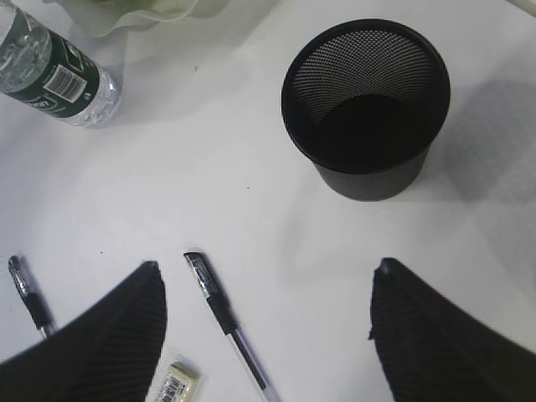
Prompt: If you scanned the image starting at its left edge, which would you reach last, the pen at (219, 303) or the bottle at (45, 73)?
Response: the pen

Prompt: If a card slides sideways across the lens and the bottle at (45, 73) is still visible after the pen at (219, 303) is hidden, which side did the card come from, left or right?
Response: right

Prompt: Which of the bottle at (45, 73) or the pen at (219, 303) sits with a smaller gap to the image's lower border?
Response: the pen

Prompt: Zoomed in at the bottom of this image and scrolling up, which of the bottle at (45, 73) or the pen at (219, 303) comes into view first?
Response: the pen

